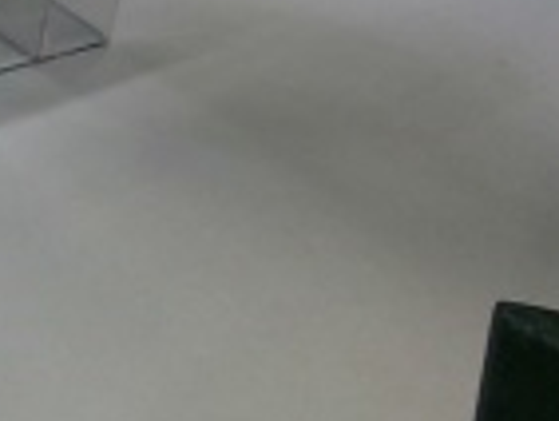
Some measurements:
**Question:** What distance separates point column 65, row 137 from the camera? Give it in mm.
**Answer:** Point column 65, row 137 appears at a camera distance of 286 mm.

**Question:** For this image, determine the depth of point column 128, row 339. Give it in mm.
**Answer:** Along the camera's viewing axis, point column 128, row 339 is 220 mm out.

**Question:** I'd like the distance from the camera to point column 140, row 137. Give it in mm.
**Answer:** The estimated depth of point column 140, row 137 from the camera is 301 mm.

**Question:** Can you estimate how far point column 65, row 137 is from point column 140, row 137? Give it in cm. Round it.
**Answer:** The segment joining point column 140, row 137 and point column 65, row 137 has a length of 3 cm.

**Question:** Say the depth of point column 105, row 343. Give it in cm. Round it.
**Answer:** In camera coordinates, point column 105, row 343 has a depth of 22 cm.

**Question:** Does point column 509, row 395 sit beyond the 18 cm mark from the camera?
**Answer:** no

